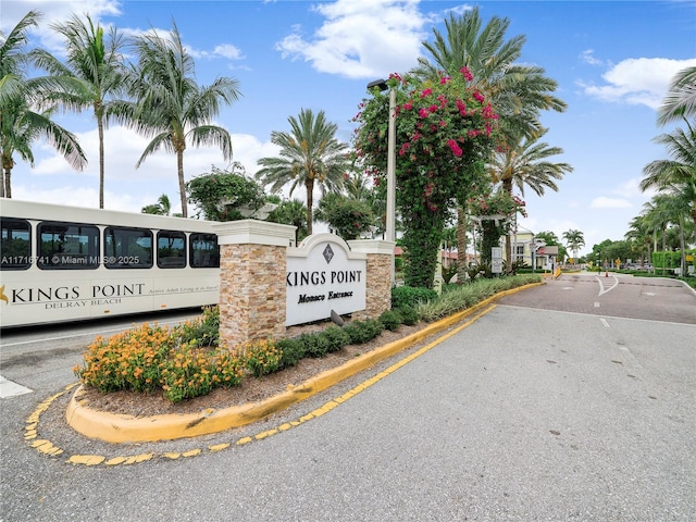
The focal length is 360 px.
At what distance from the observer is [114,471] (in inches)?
115

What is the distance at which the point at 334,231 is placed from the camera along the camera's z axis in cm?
3036

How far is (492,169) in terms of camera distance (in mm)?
23234

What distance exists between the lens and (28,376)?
5289mm

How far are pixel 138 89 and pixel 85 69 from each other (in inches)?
90.1

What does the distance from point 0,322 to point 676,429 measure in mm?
11611

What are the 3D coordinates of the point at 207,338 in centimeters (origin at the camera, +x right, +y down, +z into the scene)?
(-223, 123, 577)

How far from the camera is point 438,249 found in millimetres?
11445

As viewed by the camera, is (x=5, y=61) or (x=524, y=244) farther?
(x=524, y=244)

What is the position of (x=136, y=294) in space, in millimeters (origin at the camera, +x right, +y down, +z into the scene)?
(-5848, 917, 10062)

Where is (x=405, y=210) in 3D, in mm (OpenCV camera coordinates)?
(1788, -1584, 11398)

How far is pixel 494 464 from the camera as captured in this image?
301 centimetres

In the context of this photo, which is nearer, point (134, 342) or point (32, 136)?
point (134, 342)

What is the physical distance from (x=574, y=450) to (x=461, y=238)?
15811 millimetres

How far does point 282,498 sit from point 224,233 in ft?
11.7

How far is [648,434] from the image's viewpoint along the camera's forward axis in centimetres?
361

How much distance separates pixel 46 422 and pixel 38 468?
1.02 meters

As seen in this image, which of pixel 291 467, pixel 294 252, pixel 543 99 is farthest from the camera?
pixel 543 99

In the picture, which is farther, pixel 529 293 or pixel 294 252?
pixel 529 293

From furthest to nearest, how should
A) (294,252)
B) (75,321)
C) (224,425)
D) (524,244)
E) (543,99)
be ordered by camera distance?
(524,244), (543,99), (75,321), (294,252), (224,425)

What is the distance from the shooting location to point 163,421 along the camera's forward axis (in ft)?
11.3

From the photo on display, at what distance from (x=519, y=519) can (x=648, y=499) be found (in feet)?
3.47

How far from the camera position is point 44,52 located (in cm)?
1437
